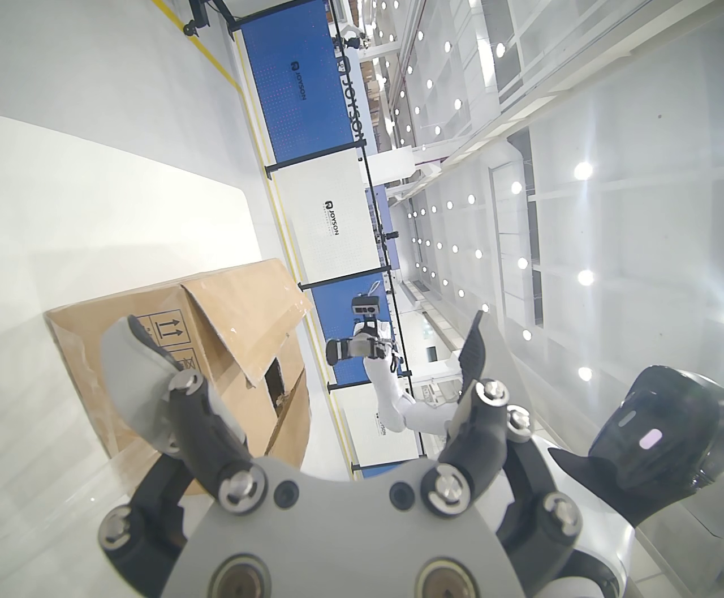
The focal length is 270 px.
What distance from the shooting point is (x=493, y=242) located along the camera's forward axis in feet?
18.461

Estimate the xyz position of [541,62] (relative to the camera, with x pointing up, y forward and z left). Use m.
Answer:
(3.347, 3.441, -2.718)

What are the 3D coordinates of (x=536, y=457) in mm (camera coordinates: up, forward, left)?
(-45, 76, -56)

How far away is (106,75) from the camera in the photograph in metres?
1.056

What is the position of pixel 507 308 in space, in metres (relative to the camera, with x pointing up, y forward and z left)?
(-0.106, 5.672, -3.433)

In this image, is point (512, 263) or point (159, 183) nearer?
point (159, 183)

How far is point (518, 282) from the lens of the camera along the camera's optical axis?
5.258 m

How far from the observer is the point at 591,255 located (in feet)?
12.358

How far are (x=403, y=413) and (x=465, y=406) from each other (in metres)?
0.852

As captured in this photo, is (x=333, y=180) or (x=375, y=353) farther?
(x=333, y=180)

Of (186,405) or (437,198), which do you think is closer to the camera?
(186,405)

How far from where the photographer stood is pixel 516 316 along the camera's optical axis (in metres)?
5.489

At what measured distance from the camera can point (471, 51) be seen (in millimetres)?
4402

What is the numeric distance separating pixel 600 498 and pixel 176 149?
6.974ft

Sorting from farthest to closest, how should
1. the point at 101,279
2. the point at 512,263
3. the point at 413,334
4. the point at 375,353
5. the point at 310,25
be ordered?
the point at 413,334 > the point at 512,263 > the point at 310,25 > the point at 375,353 > the point at 101,279

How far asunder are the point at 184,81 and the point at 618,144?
184.60 inches

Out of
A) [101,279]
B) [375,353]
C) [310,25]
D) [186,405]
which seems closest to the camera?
[186,405]

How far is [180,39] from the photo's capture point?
168.9cm

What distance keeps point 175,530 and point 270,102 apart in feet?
11.815

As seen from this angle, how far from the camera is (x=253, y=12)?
101.12 inches

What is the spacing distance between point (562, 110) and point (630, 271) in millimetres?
2511

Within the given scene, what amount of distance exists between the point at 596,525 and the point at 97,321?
2.251 ft

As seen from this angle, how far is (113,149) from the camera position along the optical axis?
1.199ft
